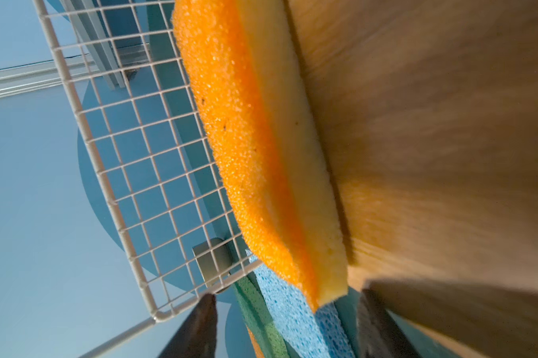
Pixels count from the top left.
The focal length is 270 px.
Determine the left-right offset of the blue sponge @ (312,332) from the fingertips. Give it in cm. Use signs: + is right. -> 1.7
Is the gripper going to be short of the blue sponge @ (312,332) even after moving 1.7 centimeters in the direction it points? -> Yes.
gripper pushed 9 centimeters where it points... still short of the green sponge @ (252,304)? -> Yes.
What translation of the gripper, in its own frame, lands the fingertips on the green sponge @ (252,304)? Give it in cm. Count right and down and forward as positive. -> (-3.4, 19.5, 15.0)
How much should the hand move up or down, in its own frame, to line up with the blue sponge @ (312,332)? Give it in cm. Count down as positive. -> 5.2
